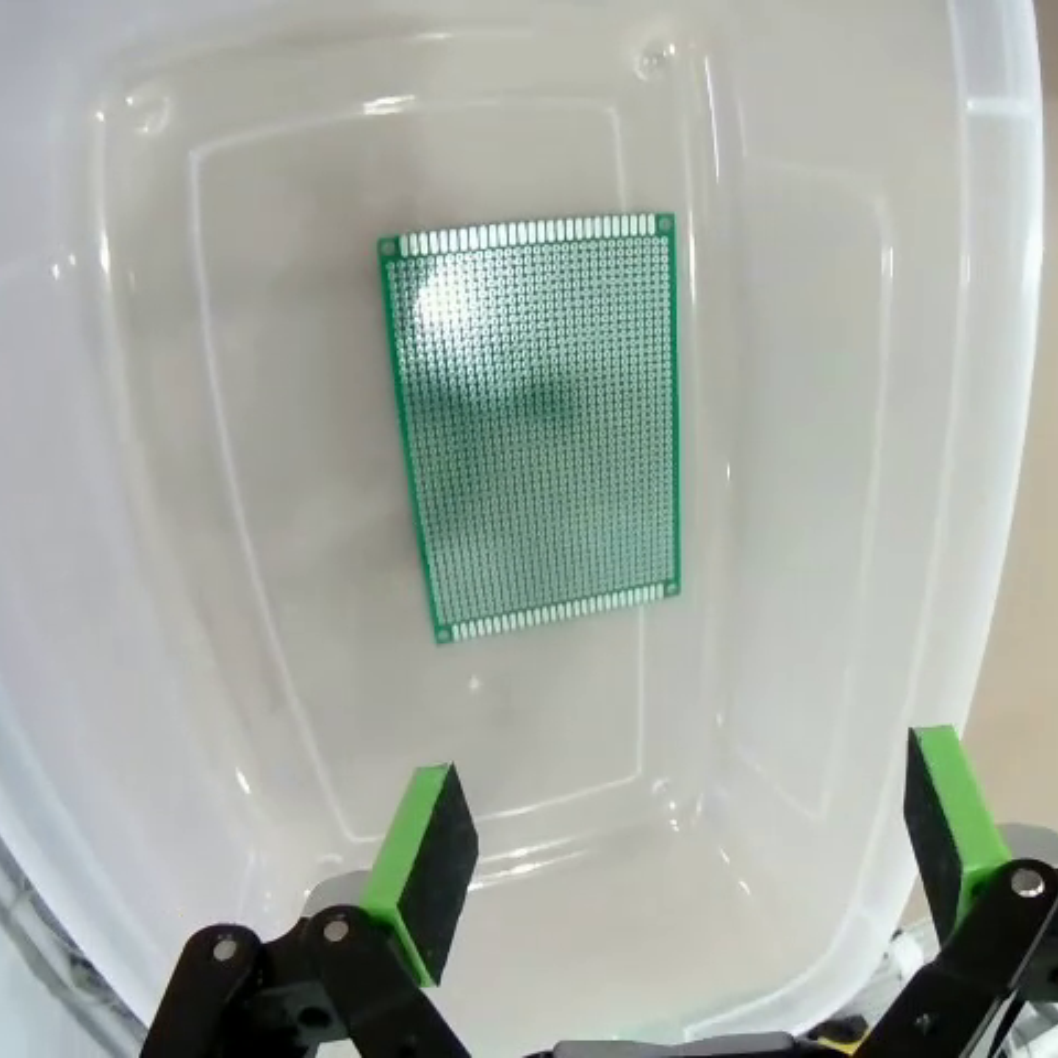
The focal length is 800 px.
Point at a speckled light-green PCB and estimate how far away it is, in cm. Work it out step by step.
Position in the image: (532, 422)
Opposite edges: (402, 440), (680, 410)
Span in the image = √((680 − 402)² + (440 − 410)²) = 280 px
Actual span ≈ 8.3 cm
Distance from the camera = focal length × actual span / span in the image = 800 × 8.3 / 280 = 23.7 cm
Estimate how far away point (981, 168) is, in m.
0.13
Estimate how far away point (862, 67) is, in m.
0.15
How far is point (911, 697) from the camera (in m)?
0.20
